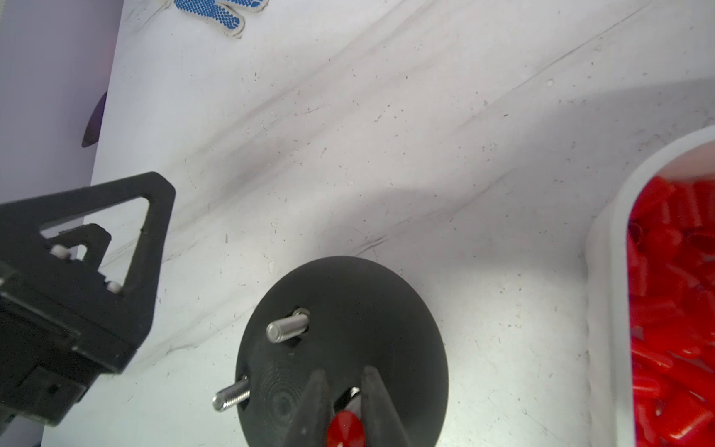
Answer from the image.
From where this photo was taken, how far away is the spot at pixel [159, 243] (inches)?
About 5.3 inches.
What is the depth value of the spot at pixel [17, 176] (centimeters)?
Maybe 36.1 centimeters.
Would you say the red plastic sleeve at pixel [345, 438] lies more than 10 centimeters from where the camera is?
No.
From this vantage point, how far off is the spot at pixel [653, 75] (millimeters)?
The depth is 192 millimeters.
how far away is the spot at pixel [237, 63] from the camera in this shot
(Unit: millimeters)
Roughly 325 millimeters.
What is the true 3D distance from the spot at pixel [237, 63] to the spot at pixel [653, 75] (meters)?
Roughly 0.369 meters in a straight line.
